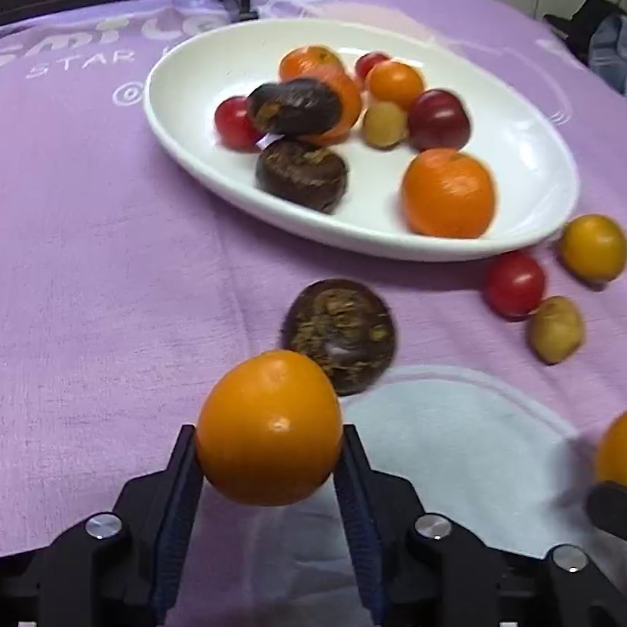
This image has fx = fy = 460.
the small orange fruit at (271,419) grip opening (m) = 0.03
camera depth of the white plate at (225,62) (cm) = 28
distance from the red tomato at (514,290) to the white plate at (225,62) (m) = 0.23
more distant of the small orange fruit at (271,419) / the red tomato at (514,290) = red tomato
